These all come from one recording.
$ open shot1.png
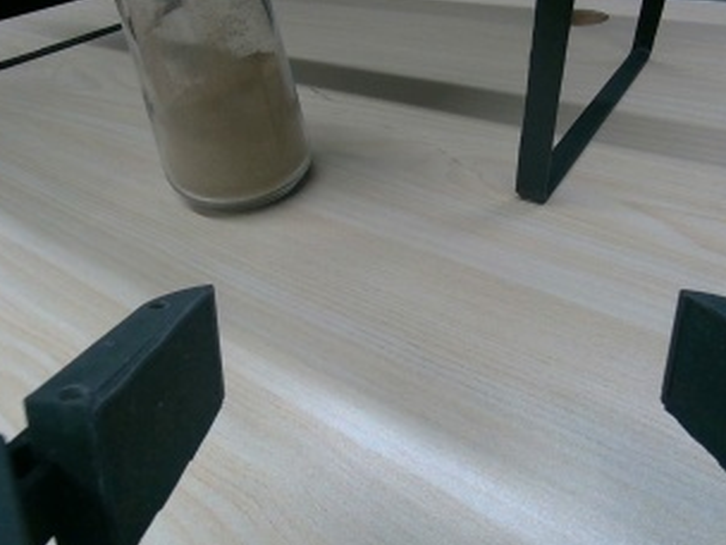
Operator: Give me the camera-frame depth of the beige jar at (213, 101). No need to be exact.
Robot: 0.22 m
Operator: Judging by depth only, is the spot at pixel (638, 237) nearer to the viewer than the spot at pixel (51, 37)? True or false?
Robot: true
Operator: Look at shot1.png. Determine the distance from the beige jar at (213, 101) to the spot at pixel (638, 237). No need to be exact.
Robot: 0.19 m
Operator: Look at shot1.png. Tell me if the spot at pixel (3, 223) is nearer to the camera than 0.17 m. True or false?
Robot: false
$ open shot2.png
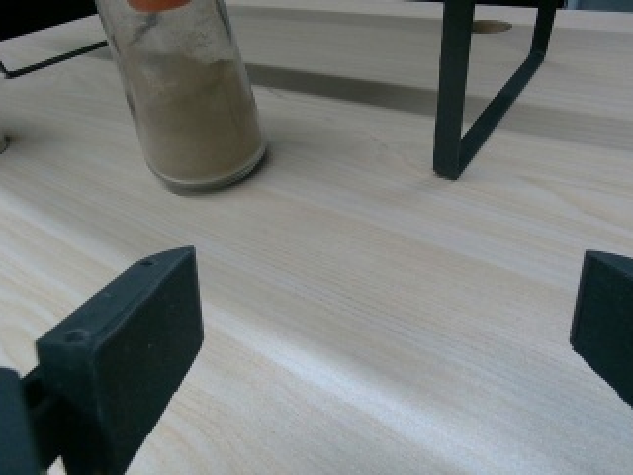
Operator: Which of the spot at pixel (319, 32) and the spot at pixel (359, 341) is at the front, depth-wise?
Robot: the spot at pixel (359, 341)
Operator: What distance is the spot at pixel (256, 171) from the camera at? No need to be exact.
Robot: 0.26 m
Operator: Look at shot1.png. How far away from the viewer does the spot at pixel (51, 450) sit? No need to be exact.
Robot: 0.06 m
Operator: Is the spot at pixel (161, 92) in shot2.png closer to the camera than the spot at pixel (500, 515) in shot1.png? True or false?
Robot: false
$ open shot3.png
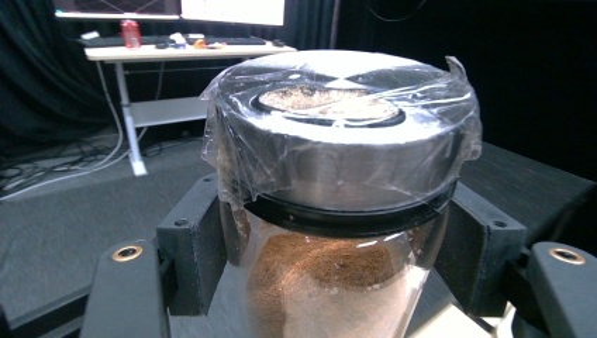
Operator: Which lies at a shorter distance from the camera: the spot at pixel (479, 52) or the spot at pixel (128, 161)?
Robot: the spot at pixel (479, 52)
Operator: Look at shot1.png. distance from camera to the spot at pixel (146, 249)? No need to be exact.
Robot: 0.23 m
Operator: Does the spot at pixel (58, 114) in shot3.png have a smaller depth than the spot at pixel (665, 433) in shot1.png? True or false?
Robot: false
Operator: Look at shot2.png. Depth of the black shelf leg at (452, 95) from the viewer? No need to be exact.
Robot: 0.20 m
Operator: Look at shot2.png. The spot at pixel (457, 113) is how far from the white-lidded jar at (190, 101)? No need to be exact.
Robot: 0.13 m
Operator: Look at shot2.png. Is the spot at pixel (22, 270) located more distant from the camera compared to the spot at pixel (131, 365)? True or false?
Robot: true
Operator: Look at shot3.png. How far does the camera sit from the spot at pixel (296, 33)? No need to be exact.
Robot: 1.94 m
